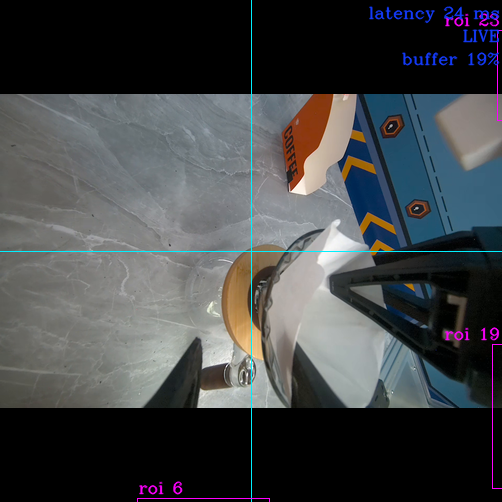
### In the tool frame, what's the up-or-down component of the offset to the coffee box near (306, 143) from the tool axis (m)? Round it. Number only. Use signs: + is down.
-0.10

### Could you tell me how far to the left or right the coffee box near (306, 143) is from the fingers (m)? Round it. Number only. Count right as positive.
+0.11

